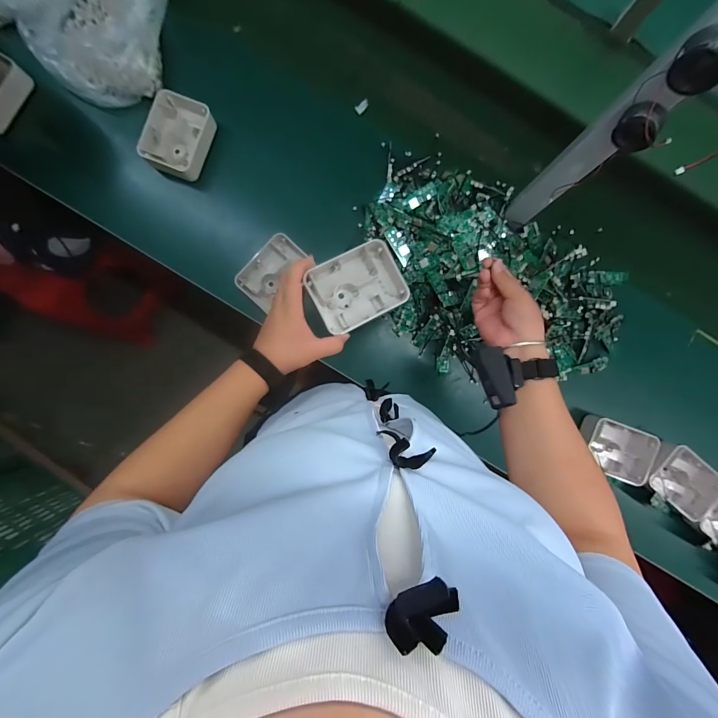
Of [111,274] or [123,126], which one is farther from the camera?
[111,274]

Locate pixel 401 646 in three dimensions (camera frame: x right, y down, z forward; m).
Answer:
(0.020, 0.135, 0.158)

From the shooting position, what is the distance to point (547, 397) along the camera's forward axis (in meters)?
0.393

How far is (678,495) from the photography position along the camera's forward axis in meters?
0.632

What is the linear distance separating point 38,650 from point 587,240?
82.9cm

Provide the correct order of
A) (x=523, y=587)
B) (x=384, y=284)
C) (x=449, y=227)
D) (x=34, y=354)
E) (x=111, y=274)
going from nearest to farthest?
(x=523, y=587)
(x=384, y=284)
(x=449, y=227)
(x=111, y=274)
(x=34, y=354)

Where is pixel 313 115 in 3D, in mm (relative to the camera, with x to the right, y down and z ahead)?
(-87, -461, 640)

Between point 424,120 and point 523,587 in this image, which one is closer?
point 523,587

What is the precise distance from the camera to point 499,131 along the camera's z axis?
0.683 metres

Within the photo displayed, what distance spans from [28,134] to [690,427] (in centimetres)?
141.6

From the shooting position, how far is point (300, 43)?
0.615 metres

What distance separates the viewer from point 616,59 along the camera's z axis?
68.5 cm

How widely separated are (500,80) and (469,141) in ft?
0.470

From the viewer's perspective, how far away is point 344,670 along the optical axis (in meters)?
0.153

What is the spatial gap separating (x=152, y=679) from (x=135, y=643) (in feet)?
0.060

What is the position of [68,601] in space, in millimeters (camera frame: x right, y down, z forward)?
(-142, 119, 164)

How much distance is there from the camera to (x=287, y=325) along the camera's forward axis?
16.78 inches

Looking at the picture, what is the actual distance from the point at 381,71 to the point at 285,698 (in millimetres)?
849

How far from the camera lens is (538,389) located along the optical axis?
0.397 m

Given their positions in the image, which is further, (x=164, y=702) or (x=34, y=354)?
(x=34, y=354)

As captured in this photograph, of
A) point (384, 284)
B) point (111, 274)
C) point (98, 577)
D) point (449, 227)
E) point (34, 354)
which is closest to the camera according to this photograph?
point (98, 577)

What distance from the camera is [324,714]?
14.0 centimetres

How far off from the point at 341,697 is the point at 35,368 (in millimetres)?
1458
